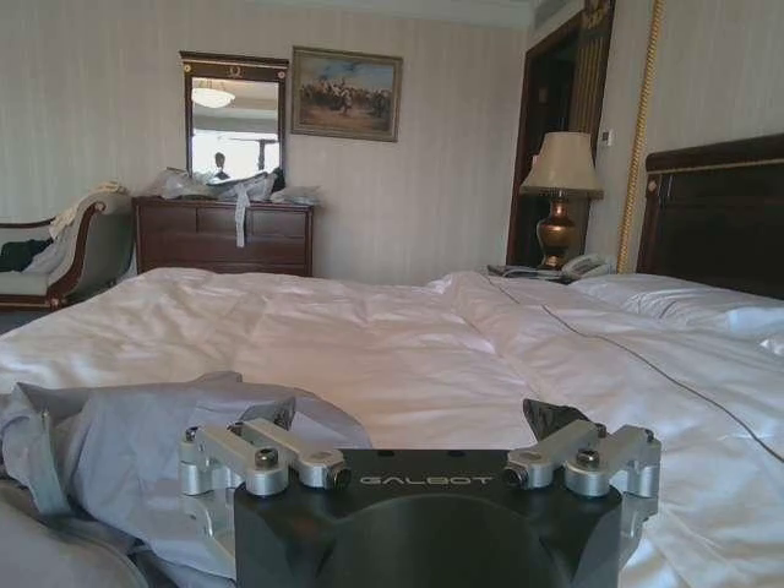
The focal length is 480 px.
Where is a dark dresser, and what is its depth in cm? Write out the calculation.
Position in the image: (180, 233)
Opposite edges: (137, 234), (312, 238)
Size in pixels = sqrt((312 - 137)**2 + (238 - 234)**2) = 175 px
Real size ~ 115.2 cm
Depth = focal length * real size / size in pixels = 480 * 115.2 / 175 = 316.0 cm
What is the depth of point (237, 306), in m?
1.322
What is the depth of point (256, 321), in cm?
117.5
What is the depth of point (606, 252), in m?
2.534
